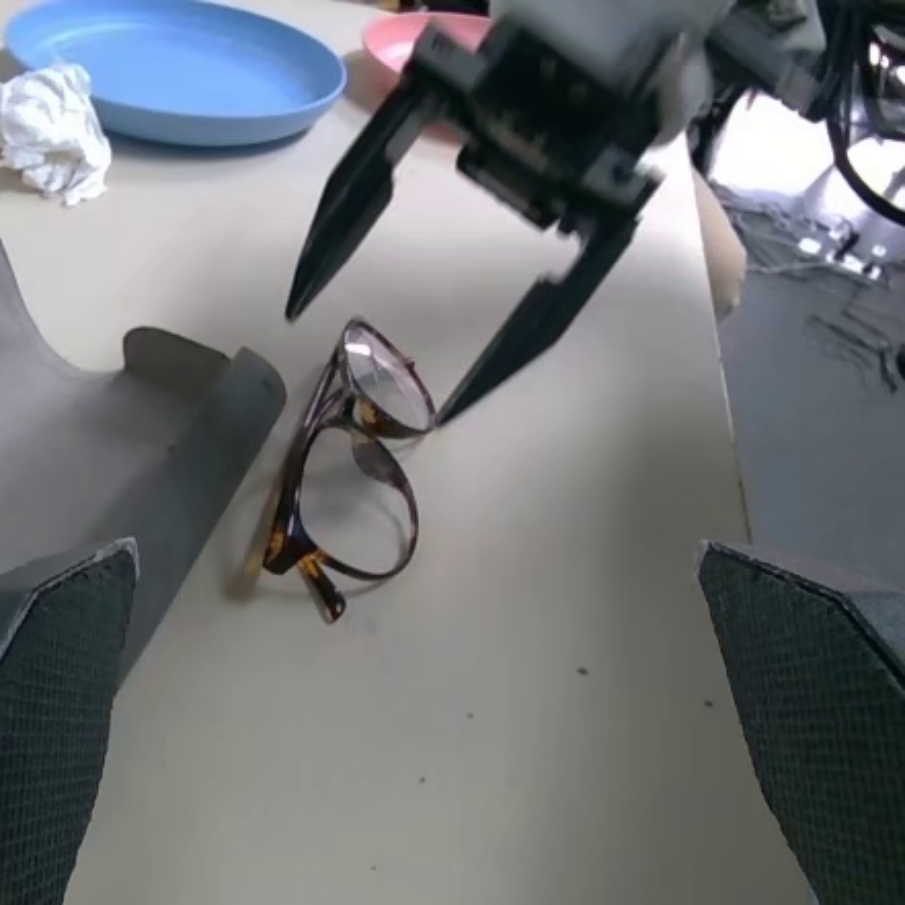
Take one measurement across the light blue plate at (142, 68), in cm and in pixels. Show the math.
True size ≈ 18.3 cm
Edges: (14, 58), (344, 85)
Size in the image = √((344 - 14)² + (85 - 58)²) = 331 px
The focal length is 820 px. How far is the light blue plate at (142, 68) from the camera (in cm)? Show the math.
Distance = focal length × true size / size in the image = 820 × 18.3 / 331 = 45.3 cm
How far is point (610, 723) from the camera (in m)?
0.219
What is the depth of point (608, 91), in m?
0.215
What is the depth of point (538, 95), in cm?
22.4
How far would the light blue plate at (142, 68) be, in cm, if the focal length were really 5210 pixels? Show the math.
Distance = focal length × true size / size in the image = 5210 × 18.3 / 331 = 288.0 cm
